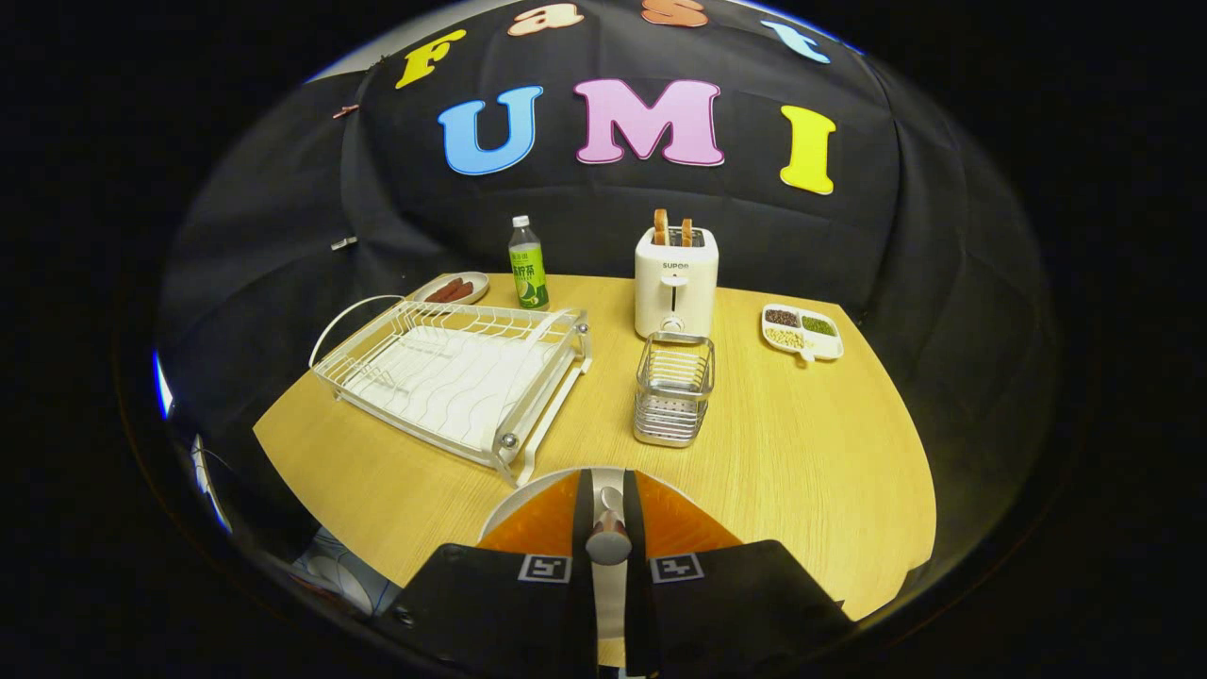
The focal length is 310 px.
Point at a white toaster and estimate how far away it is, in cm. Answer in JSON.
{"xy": [672, 267], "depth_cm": 40.4}
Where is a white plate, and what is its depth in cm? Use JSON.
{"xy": [471, 276], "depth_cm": 74.1}
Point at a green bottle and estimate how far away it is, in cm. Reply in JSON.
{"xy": [525, 243], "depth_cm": 50.5}
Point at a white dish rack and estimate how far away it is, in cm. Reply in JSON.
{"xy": [450, 369], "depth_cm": 43.7}
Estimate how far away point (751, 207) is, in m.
0.621
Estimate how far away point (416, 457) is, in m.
0.301
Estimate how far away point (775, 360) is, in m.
0.445
